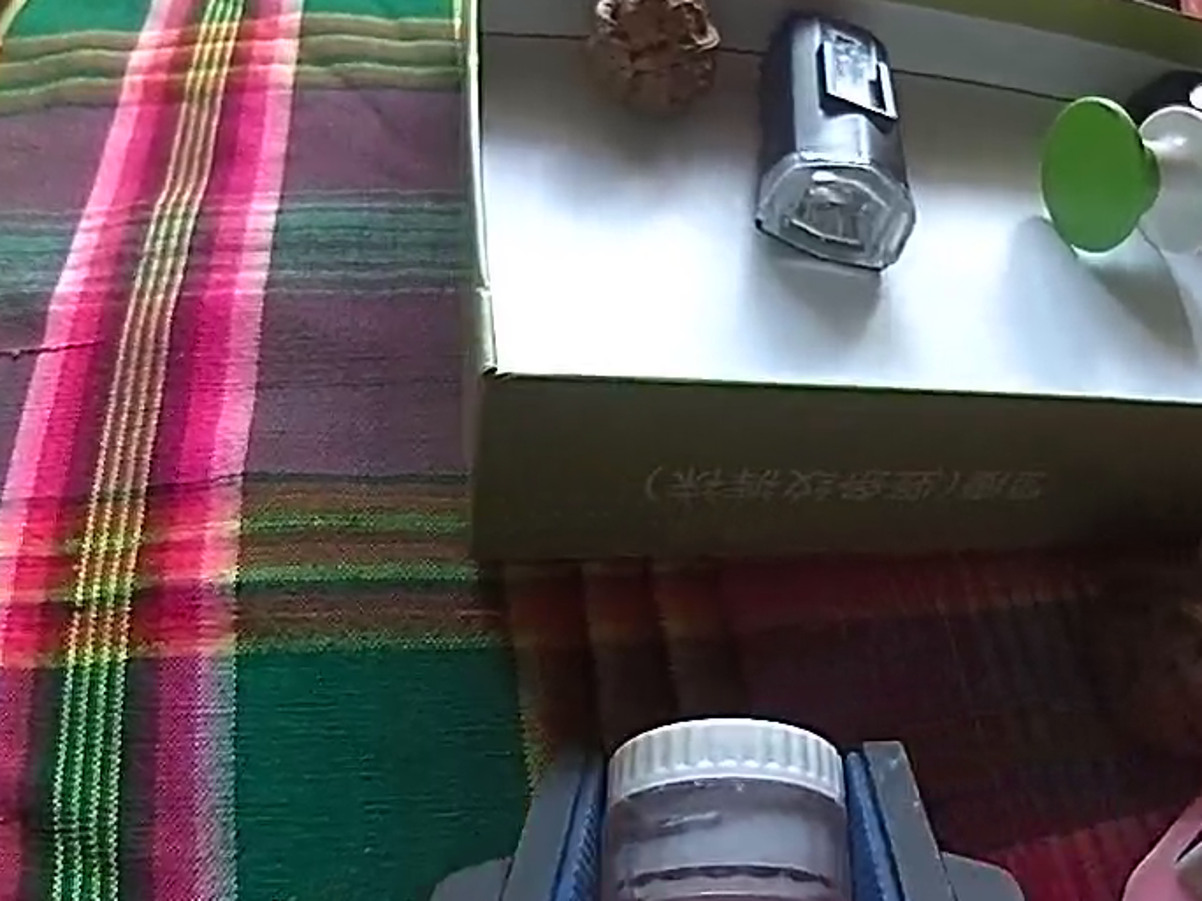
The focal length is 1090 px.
Tapping the green-and-white spool on its left side as the camera sees it: will that move the green-and-white spool away from the walnut?
yes
Would the green-and-white spool have to move leftward in the picture to reach its centre?
yes
Would cropping away the right half of this picture keep the part of the green-walled box at (x=969, y=469) in view?
no
If a waterline drawn on the image rose steadily from its bottom edge, which of the green-and-white spool or the white lid would it reach first?
the white lid
Pushing the green-walled box at (x=969, y=469) leftward: does that bring it nearer the image centre?
yes
In pixel coordinates where y counts downward from the top row, which of the white lid or the walnut has the larger y value?
the white lid
